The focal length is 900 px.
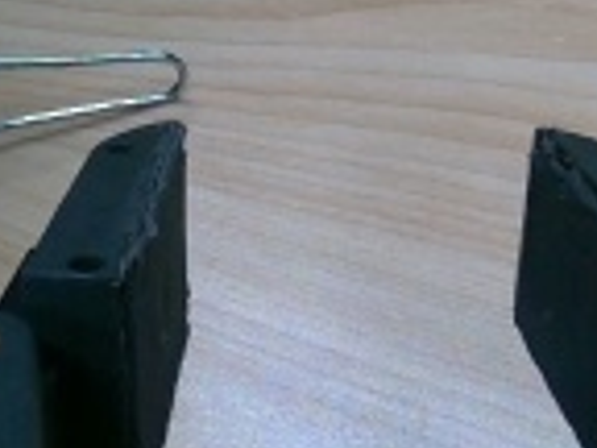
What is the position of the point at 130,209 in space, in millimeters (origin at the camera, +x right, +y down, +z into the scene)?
(-16, -1, 87)

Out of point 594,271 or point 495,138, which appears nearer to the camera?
point 594,271

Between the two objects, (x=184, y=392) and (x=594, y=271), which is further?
(x=184, y=392)

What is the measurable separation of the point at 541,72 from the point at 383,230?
62mm

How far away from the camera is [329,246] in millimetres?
180

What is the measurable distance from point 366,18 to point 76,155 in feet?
0.271

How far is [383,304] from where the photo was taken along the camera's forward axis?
169 mm

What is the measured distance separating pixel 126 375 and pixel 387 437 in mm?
82

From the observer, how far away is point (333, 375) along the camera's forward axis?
0.160 meters

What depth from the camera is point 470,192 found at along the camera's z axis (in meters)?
0.186

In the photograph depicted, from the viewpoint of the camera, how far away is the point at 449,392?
15.6cm

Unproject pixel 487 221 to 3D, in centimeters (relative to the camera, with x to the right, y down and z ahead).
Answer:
(3.8, -0.1, 18.1)

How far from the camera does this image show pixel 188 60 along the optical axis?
0.225m

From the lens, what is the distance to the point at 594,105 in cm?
20.2

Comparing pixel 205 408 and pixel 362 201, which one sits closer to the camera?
pixel 205 408

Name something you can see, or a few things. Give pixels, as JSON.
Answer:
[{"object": "thin wire stand", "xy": [31, 89]}]

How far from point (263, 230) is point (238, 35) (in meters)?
0.069

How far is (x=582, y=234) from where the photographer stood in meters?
0.092
